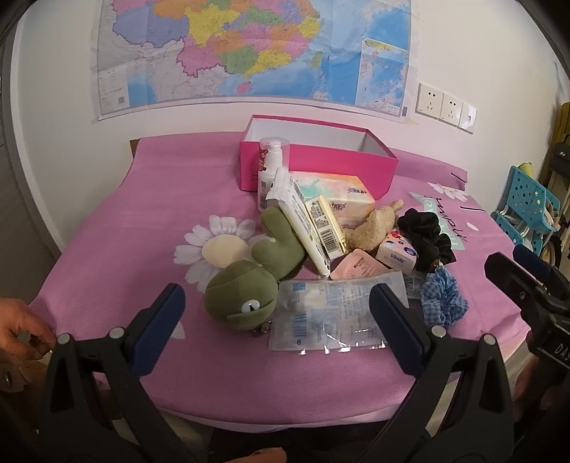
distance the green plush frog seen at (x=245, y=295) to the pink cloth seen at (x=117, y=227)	270 mm
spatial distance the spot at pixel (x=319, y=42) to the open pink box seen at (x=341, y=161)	313 mm
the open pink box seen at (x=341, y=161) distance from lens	347 mm
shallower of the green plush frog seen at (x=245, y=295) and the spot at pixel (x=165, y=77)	the green plush frog seen at (x=245, y=295)
